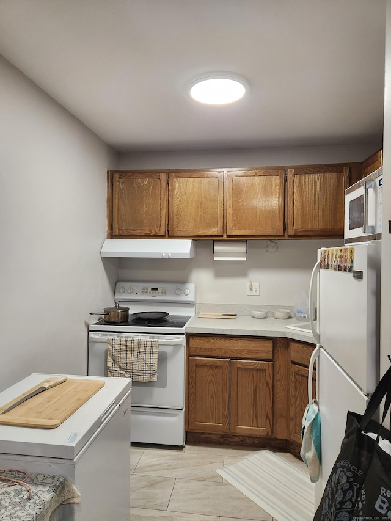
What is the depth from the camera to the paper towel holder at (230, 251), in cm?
319.3
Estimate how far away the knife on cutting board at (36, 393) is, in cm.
172.4
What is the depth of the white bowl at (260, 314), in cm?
318.8
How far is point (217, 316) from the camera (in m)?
3.217
